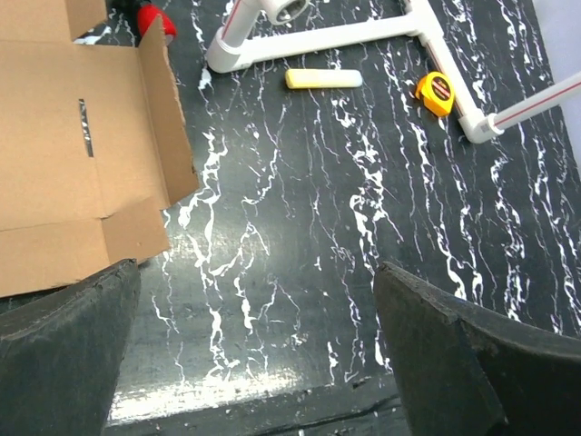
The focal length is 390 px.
* **the cardboard seen at 21,208 left-right relation to gripper:** left
* **the cardboard seen at 21,208 ahead of fingertips along the approach axis (inches):** 6
